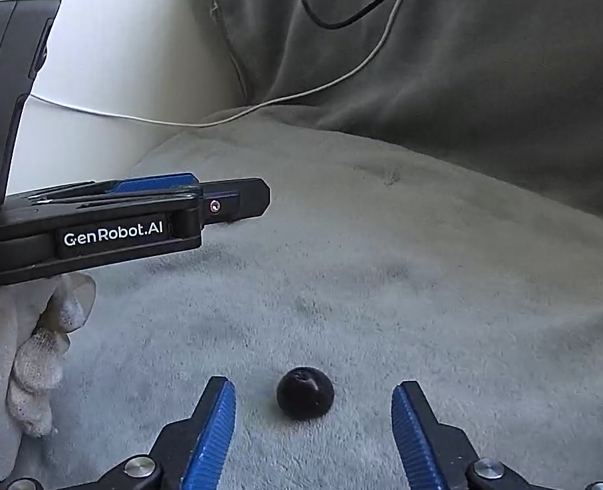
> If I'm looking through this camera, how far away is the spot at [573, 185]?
approximately 24.2 cm
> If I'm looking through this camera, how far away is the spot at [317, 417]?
approximately 16.9 cm
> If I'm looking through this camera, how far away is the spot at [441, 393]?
approximately 16.4 cm
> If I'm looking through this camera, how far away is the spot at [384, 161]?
approximately 28.5 cm
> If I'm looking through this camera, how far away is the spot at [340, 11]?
approximately 28.6 cm
